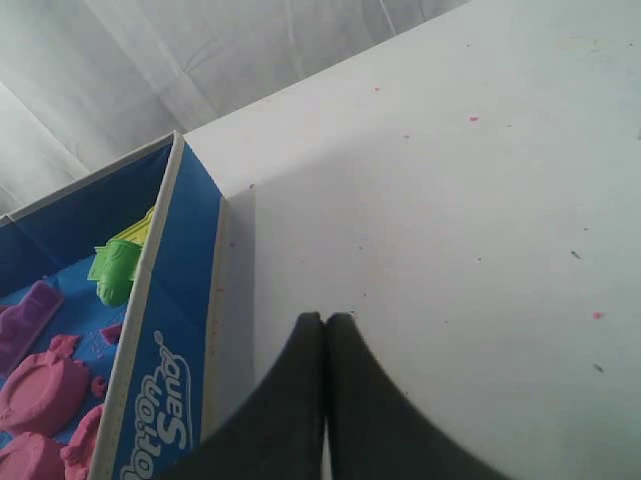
- Which one's further back, the point at (150, 199) or the point at (549, 197)?
- the point at (150, 199)
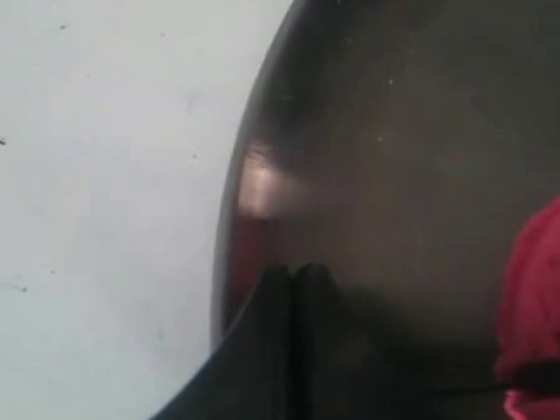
- Which one's further back, the point at (304, 355) or the point at (350, 36)?
- the point at (350, 36)
